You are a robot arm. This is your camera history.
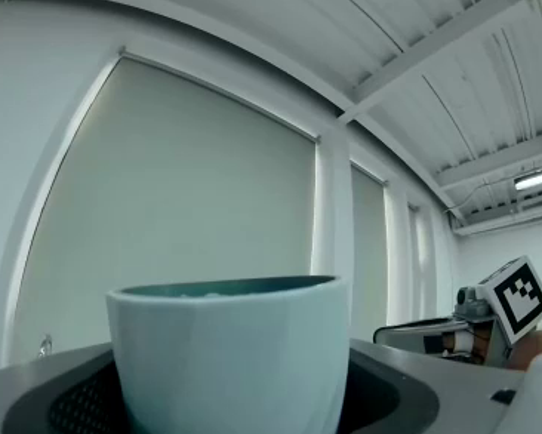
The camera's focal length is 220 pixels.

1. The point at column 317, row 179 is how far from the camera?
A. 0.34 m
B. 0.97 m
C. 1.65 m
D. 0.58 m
C
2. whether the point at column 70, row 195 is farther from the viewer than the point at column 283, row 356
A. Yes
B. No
A
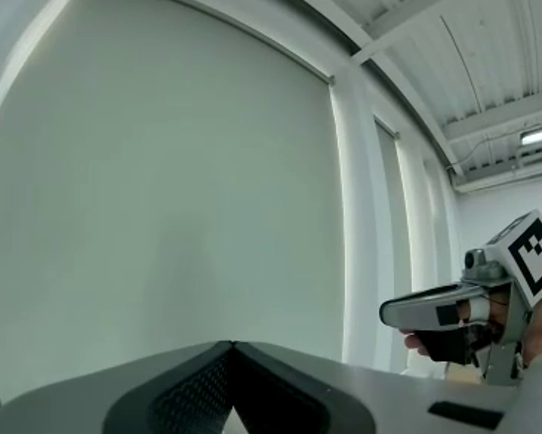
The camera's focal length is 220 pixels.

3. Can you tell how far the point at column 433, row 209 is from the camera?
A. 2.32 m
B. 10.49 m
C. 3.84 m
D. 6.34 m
A
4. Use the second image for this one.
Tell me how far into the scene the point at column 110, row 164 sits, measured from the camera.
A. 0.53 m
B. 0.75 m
A
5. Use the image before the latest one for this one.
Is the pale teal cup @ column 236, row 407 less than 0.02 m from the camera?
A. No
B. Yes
A
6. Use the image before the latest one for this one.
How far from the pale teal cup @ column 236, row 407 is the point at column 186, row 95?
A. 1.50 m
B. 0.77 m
A
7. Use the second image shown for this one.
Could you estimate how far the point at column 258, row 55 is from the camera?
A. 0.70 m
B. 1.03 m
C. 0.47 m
B
